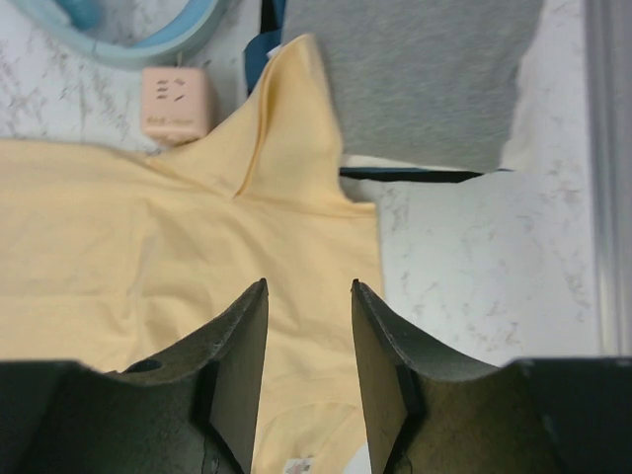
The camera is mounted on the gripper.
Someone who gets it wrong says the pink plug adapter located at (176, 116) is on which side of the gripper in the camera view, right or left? Right.
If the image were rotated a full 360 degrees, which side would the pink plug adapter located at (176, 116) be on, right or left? Left.
